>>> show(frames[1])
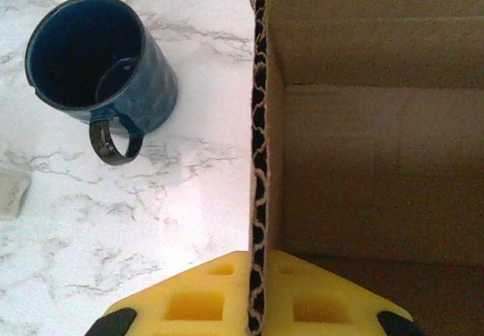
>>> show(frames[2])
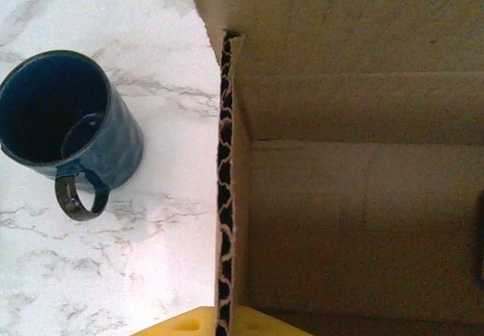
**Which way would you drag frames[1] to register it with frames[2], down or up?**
Down.

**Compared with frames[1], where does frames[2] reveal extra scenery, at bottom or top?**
Top.

